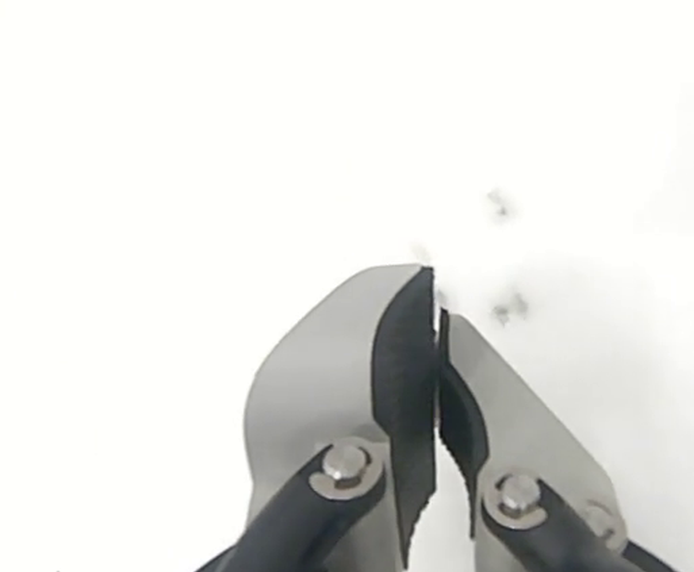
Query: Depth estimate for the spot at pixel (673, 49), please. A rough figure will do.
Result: 0.15 m, roughly.
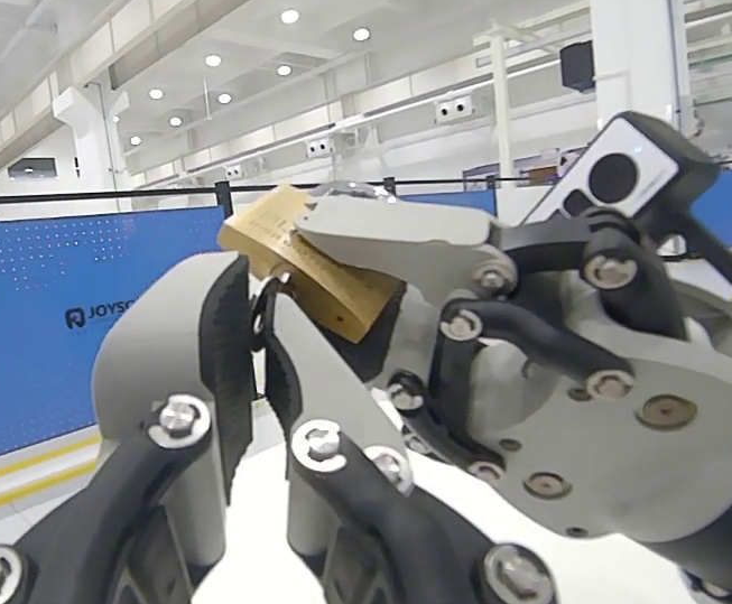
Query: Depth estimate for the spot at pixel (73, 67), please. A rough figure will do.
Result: 5.97 m, roughly.
